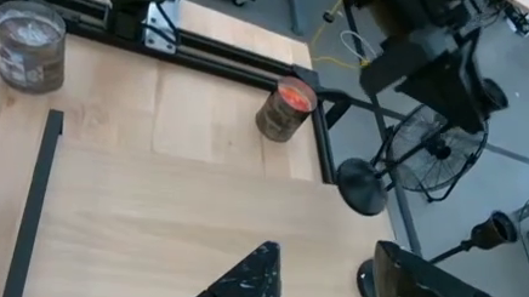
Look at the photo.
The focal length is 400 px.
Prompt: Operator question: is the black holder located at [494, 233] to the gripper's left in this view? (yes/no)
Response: no

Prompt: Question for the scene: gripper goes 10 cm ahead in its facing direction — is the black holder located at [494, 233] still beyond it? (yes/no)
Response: yes

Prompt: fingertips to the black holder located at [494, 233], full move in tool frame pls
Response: right by 16.7 cm / down by 9.8 cm / forward by 20.8 cm

